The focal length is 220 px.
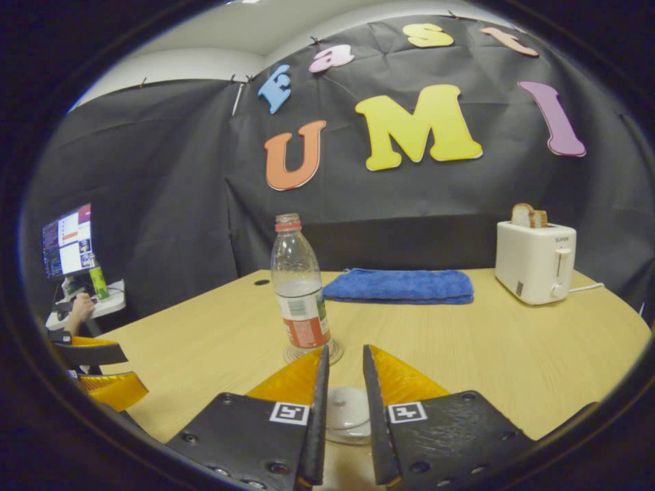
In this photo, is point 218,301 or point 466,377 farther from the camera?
point 218,301

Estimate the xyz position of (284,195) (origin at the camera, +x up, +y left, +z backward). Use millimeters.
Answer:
(233, 181, -866)

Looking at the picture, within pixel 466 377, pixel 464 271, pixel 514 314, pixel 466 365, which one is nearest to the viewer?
pixel 466 377

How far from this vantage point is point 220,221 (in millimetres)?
1035

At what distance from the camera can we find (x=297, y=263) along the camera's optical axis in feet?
0.823

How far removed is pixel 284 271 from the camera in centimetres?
25.1

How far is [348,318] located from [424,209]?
15.93 inches

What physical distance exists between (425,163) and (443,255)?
1.034 ft

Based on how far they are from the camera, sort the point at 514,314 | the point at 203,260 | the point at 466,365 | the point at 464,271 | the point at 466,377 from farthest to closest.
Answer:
the point at 203,260 → the point at 464,271 → the point at 514,314 → the point at 466,365 → the point at 466,377

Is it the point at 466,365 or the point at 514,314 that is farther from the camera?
the point at 514,314

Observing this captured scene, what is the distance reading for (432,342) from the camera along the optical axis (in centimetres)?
27.5

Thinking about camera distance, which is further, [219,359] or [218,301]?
[218,301]

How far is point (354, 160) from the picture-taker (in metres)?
0.694

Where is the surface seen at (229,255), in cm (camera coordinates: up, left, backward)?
(-5.5, 51.1, -105.6)

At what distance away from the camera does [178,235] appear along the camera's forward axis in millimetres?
877

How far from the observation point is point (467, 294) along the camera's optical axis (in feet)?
1.216

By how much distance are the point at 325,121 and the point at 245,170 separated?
0.479 meters

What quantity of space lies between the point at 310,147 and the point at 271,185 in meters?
0.252

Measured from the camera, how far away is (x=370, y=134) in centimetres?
64.6

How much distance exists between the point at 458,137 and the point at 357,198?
15.55 inches

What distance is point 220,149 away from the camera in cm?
103.7

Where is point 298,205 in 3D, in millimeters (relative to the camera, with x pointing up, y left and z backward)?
(174, 113, -824)

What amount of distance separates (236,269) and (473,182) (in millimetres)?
1106
